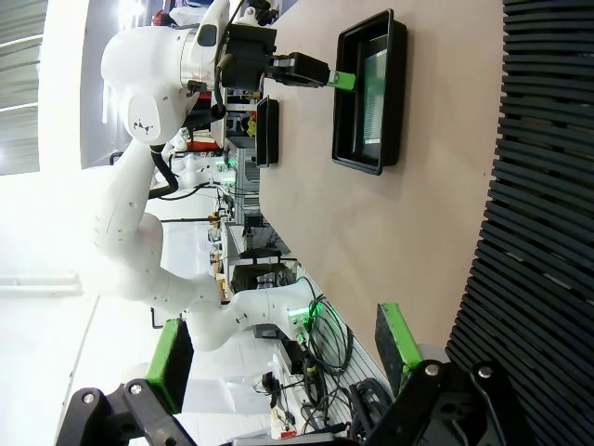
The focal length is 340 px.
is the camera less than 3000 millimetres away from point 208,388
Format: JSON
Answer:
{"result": true}
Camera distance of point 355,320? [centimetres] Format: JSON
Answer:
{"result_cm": 49.2}
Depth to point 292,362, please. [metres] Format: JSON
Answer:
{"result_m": 1.137}
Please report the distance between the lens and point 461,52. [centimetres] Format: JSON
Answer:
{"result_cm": 25.3}
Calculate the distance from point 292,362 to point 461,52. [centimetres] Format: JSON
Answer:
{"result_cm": 110.2}
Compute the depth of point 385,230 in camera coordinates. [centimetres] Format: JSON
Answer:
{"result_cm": 40.6}
